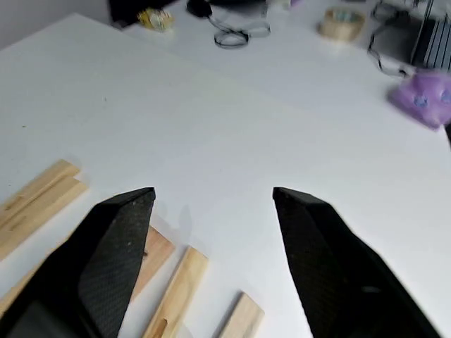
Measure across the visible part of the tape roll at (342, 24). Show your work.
Actual size ≈ 10.8 cm
Opposite edges: (324, 18), (360, 30)
Size in pixels = √((360 - 324)² + (30 - 18)²) = 38 px
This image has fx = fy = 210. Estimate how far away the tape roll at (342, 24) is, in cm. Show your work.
Distance from the camera = focal length × actual size / size in pixels = 210 × 10.8 / 38 = 59.7 cm
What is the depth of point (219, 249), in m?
0.33
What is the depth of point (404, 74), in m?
0.55
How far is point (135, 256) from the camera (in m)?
0.08
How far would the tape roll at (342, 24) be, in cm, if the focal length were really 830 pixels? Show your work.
Distance from the camera = focal length × actual size / size in pixels = 830 × 10.8 / 38 = 235.9 cm
